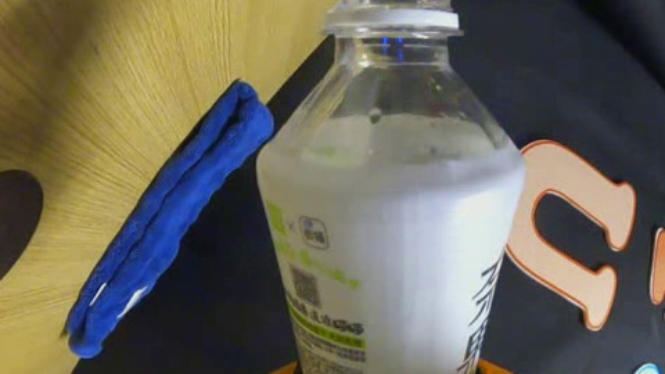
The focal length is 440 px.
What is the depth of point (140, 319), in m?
0.462
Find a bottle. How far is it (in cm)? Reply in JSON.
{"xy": [391, 255], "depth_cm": 8.2}
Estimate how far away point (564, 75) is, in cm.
77.5
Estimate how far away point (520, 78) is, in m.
0.719
